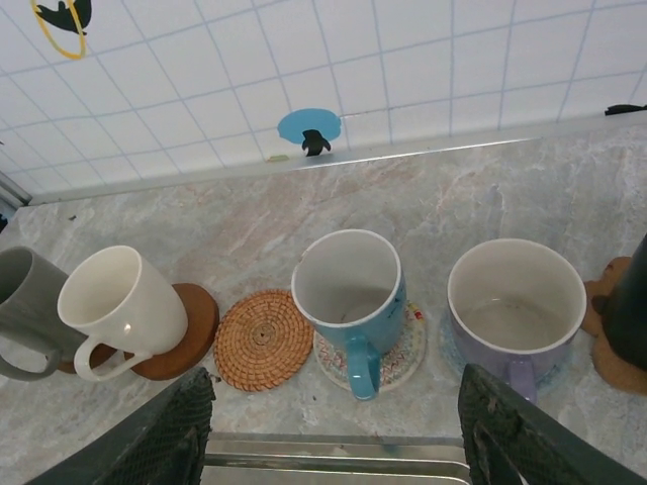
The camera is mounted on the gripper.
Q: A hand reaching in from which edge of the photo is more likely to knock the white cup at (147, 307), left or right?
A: Left.
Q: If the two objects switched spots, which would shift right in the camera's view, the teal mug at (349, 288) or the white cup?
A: The white cup.
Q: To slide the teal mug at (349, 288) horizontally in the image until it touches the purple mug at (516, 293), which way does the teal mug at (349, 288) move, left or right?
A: Right.
